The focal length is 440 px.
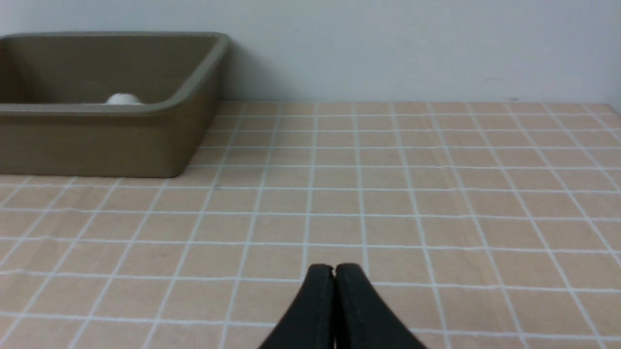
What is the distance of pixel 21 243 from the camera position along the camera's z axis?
37.0cm

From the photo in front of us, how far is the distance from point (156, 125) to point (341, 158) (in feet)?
0.613

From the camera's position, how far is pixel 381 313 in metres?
0.088

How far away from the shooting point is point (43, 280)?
1.094ft

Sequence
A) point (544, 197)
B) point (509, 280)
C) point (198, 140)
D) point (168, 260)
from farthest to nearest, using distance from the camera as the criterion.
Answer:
point (198, 140) > point (544, 197) > point (168, 260) > point (509, 280)

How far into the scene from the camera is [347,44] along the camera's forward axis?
0.551 meters

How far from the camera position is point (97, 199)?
1.372ft

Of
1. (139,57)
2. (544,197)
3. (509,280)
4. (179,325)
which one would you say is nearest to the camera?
(179,325)

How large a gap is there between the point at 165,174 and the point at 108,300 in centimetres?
15.4

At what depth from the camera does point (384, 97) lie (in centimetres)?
58.7

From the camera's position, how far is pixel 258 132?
20.53 inches

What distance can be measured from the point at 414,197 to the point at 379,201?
0.107ft

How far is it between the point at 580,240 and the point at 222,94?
456mm

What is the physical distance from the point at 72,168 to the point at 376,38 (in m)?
0.371

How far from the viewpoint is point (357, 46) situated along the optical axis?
0.552 m

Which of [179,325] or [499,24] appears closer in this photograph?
[179,325]

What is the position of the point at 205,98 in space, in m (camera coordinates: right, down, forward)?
(-0.127, -0.093, 0.489)

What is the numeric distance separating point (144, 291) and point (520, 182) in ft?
1.130

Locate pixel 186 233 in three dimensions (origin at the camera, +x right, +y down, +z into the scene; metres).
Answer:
(-0.113, 0.044, 0.373)

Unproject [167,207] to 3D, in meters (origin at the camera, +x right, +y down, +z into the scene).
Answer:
(-0.140, 0.023, 0.405)

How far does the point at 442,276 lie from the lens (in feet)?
1.068

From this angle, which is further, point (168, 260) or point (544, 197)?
point (544, 197)
